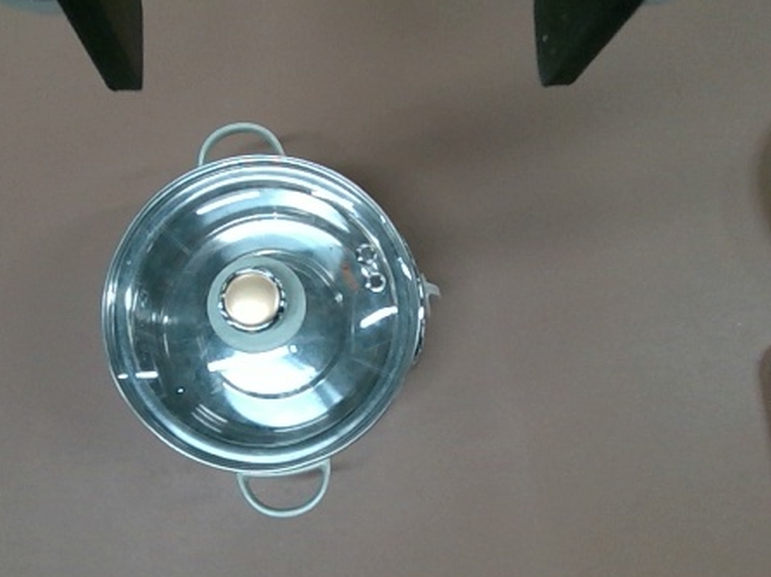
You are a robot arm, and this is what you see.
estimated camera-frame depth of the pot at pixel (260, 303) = 45 centimetres.
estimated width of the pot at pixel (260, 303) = 25 centimetres.
